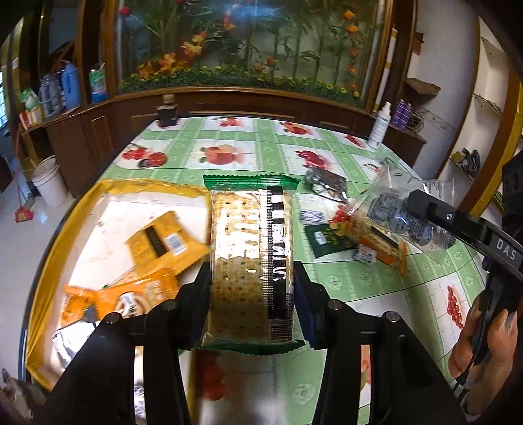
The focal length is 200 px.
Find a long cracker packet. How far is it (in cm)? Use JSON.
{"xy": [251, 309], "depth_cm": 9.3}
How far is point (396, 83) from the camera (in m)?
0.993
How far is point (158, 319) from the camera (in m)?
0.065
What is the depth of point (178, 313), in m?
0.073
